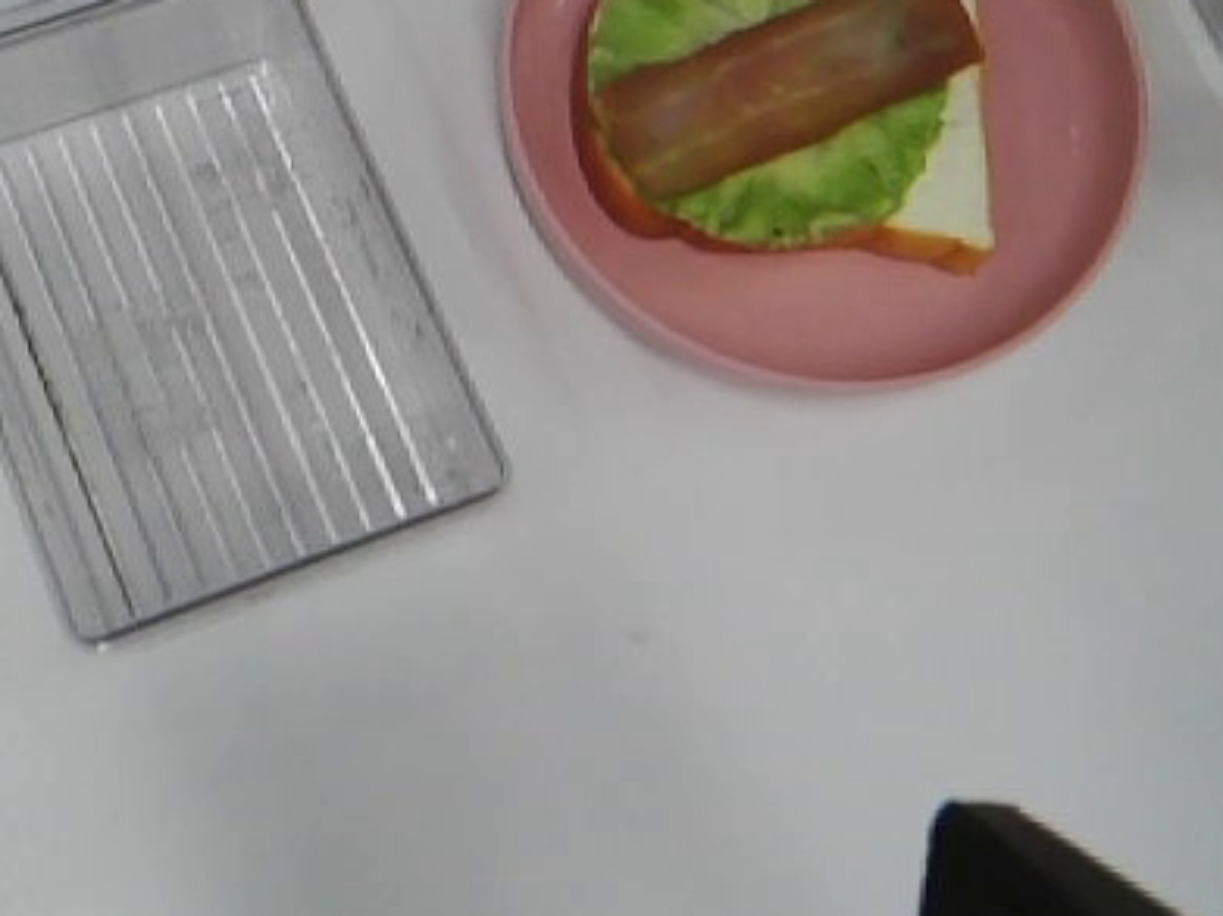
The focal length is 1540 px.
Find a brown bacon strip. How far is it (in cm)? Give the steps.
Position in the image: (692, 120)
Endpoints: (611, 151), (966, 10)
Size in pixels = √((966 - 611)² + (151 - 10)²) = 382 px
Actual size ≈ 12.7 cm
Distance = focal length · actual size / size in pixels = 1540 · 12.7 / 382 = 51.2 cm
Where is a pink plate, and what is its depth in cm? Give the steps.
Position in the image: (827, 317)
Endpoints: (505, 106), (1143, 106)
Size in pixels = 1143 - 505 = 638 px
Actual size ≈ 20.5 cm
Distance = focal length · actual size / size in pixels = 1540 · 20.5 / 638 = 49.5 cm
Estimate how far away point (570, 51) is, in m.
0.522
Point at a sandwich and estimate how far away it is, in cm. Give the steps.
Position in the image: (777, 82)
Endpoints: (575, 64), (980, 103)
Size in pixels = √((980 - 575)² + (103 - 64)²) = 407 px
Actual size ≈ 13.3 cm
Distance = focal length · actual size / size in pixels = 1540 · 13.3 / 407 = 50.3 cm
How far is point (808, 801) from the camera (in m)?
0.470
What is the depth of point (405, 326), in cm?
50.0
